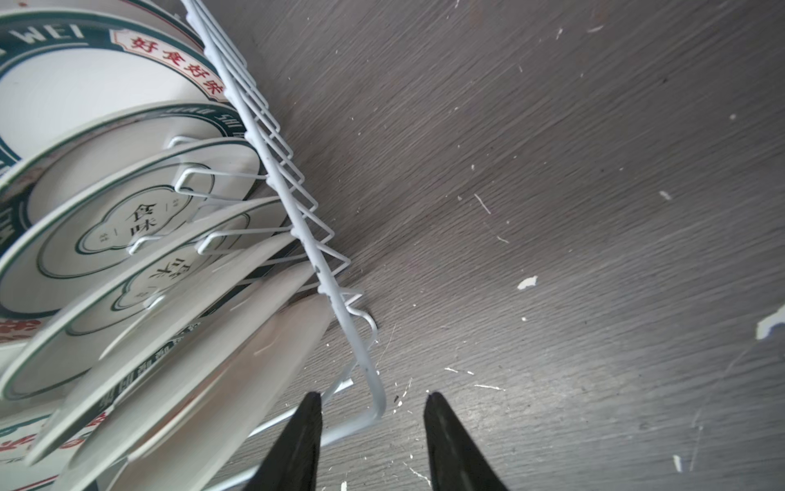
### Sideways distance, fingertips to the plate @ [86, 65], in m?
The lateral shift required before the jaws line up with the plate @ [86, 65] is 0.164m to the left.

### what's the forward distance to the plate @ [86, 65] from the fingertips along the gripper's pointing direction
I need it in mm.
Projected onto the approach axis, the distance from the fingertips to the plate @ [86, 65] comes to 114mm.

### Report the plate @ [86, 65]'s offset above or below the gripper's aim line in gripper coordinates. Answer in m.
For the arm to point straight at the plate @ [86, 65], its up/down shift in the gripper frame is 0.104m up.

